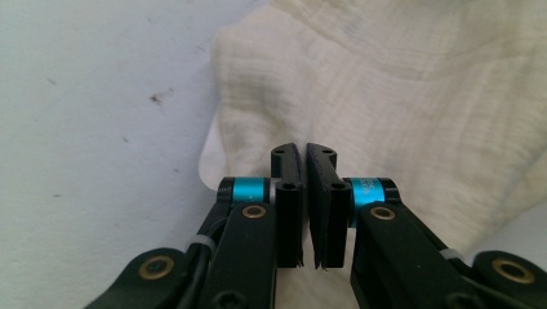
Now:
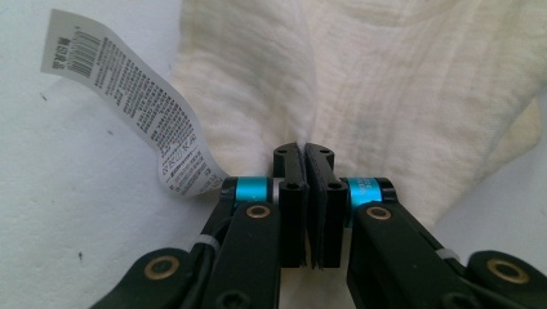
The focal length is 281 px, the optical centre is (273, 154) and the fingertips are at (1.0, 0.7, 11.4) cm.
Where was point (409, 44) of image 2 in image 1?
[431, 99]
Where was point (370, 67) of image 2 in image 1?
[396, 116]
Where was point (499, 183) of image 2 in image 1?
[521, 229]
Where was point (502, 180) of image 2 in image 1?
[524, 227]
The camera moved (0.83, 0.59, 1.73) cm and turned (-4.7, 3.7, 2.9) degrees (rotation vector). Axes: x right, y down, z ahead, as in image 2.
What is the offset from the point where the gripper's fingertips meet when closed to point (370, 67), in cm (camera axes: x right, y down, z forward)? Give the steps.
Same point in image 1: (396, 116)
Lens distortion: small
Without the rotation = (396, 116) rotated by (4.7, -3.7, -2.9) degrees = (374, 88)
Parallax in y = 88 - 67 = 21 px
Pixels from centre = 88 - 154 = -66 px
Depth = (focal length · move down - pixels from centre · move ahead) / parallax = (281 · 0.59 - (-66) · 1.73) / 21 = (165.79 - (-114.18)) / 21 = 279.97 / 21 = 13.3 cm
Right of the camera = (x - centre x) · depth / focal length = (370 - 273) · 13.3 / 281 = 4.6 cm
Down from the camera = (y - centre y) · depth / focal length = (67 - 154) · 13.3 / 281 = -4.1 cm
Offset = (right, down, depth) - fingertips = (4.6, -4.1, 13.3) - (1.0, 0.7, 11.4) = (3.6, -4.8, 1.9) cm
Would the fingertips close on that exact spot? no
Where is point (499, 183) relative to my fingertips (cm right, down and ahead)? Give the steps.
Same point in image 1: (521, 229)
Lens distortion: small, but the shift is too small to rely on once the turn is undone
Depth by eye ≈ 13.0 cm
Right of the camera ≈ 10.6 cm
Down from the camera ≈ 1.4 cm
Offset = (right, down, depth) - fingertips = (10.6, 1.4, 13.0) - (1.0, 0.7, 11.4) = (9.6, 0.7, 1.6) cm
Would the fingertips close on that exact spot? no
